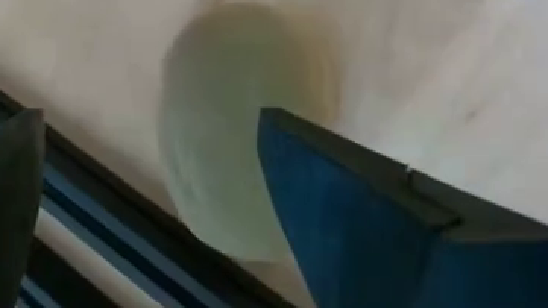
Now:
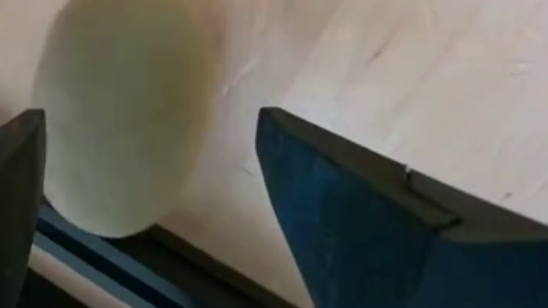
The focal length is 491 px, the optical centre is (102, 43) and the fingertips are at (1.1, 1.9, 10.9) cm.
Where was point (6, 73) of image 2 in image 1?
[97, 92]
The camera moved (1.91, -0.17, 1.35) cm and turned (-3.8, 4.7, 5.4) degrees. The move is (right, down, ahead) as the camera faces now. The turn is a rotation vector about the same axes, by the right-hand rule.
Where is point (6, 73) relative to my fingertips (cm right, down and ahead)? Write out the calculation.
Same point in image 1: (97, 92)
Lens distortion: small
Corrected for the turn = (97, 92) rotated by (3.8, -4.7, -5.4) degrees = (60, 62)
Disparity in x = 60 − 6 = 54 px
Pixels from centre = 60 − 102 = -42 px
Depth = (focal length × move right − pixels from centre × move ahead) / disparity = (491 × 1.91 − (-42) × 1.35) / 54 = (937.81 − (-56.7)) / 54 = 994.51 / 54 = 18.4 cm
Right of the camera = (x − centre x) × depth / focal length = (6 − 102) × 18.4 / 491 = -3.6 cm
Down from the camera = (y − centre y) × depth / focal length = (73 − 43) × 18.4 / 491 = 1.1 cm
From the fingertips = (right, down, depth) − fingertips = (-3.6, 1.1, 18.4) − (1.1, 1.9, 10.9) = (-4.7, -0.8, 7.5) cm
If I closed now, would that point be between the fingertips? no
